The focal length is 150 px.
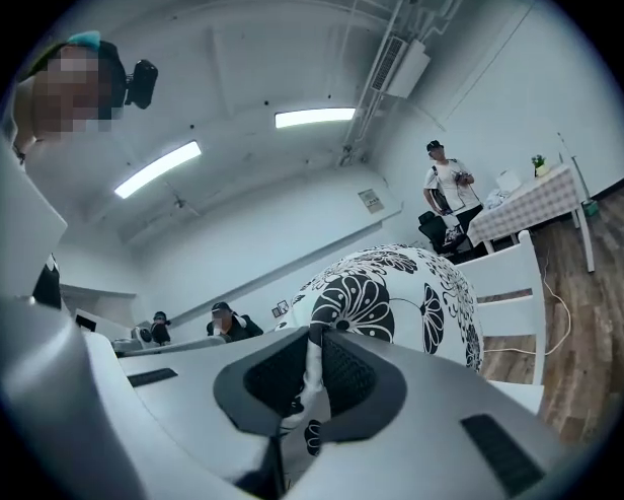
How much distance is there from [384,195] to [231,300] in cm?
386.5

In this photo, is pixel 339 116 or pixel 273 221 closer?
pixel 339 116

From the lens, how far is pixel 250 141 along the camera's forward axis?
6.792ft

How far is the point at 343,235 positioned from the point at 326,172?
5.023ft

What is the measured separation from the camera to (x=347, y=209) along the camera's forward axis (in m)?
3.021

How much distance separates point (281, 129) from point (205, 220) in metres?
2.121

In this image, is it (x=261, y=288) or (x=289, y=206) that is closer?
(x=261, y=288)

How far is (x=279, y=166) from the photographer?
2656mm

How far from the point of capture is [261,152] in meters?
2.352

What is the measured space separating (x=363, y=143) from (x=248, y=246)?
10.824 feet

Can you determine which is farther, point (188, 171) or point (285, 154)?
point (285, 154)

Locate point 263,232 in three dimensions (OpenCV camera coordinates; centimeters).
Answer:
(-85.7, -30.5, 264.8)

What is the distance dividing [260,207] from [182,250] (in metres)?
1.673

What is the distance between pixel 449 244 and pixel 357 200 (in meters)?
1.985

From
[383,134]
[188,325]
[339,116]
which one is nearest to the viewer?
[339,116]

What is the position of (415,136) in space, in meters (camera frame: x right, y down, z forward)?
(1.916, -2.119, 2.099)

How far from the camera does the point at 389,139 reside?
262.0cm

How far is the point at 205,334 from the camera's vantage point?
2.099 m

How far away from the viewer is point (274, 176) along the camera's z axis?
2.805 meters

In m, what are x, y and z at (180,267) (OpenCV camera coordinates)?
(-2.355, 0.310, 2.263)

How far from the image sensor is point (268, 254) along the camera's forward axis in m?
2.569

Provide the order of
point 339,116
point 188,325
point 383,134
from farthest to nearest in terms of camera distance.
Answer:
1. point 383,134
2. point 188,325
3. point 339,116

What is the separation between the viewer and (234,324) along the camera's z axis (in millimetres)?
1417
